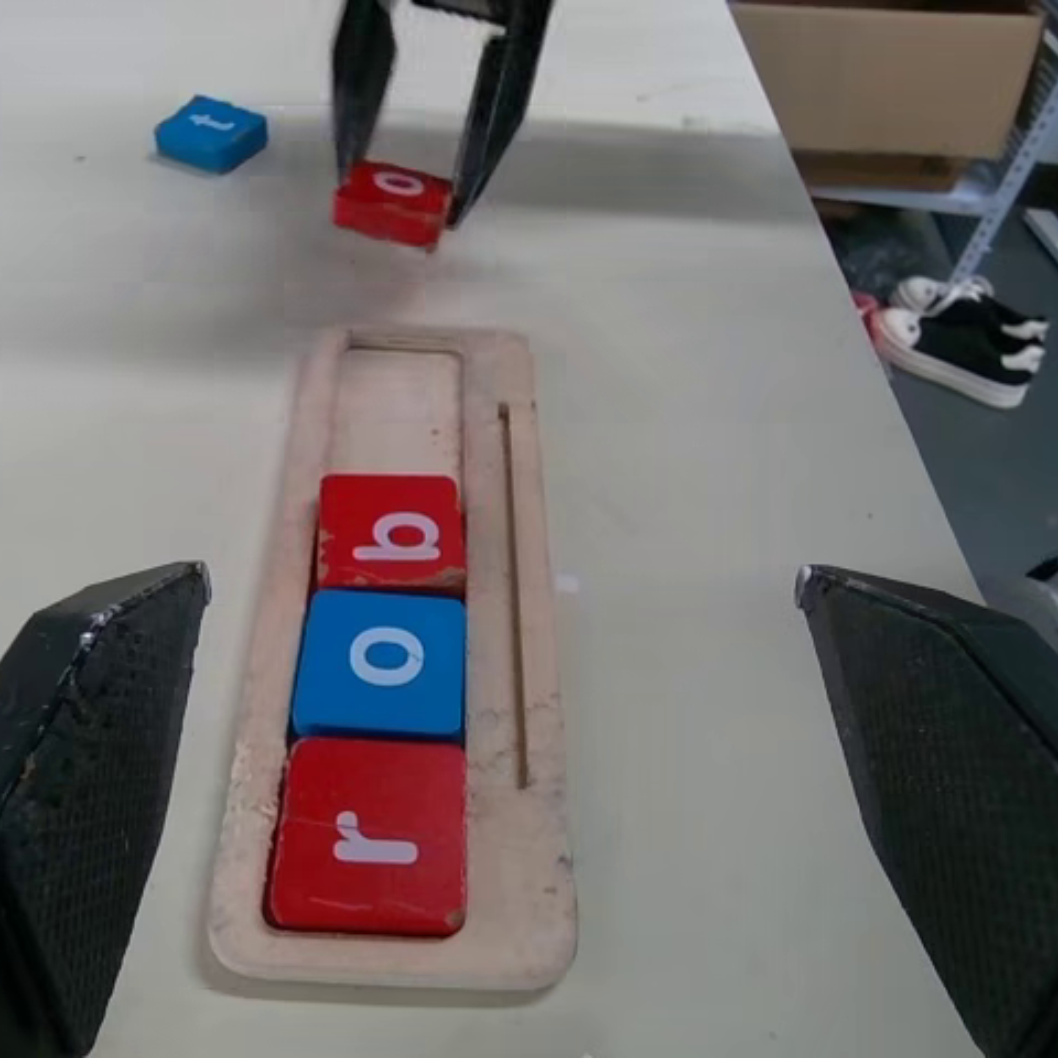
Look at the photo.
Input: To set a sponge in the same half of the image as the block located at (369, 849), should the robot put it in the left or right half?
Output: Left
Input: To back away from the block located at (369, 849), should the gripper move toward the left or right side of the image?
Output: Right
